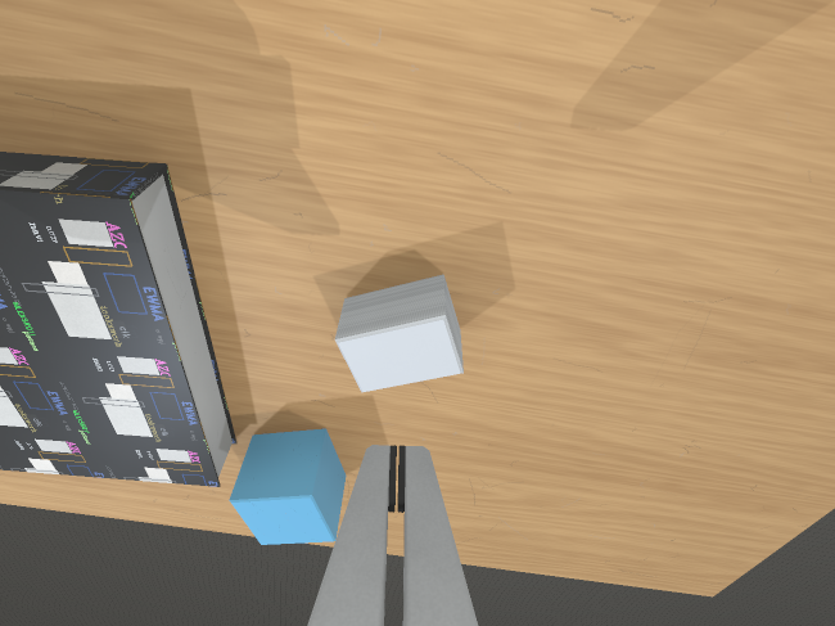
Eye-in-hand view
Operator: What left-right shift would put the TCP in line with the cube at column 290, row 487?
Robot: left 5.2 cm
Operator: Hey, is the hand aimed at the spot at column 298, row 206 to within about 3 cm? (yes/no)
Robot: no
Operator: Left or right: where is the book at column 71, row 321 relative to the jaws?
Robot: left
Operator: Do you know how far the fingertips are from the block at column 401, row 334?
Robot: 5.0 cm
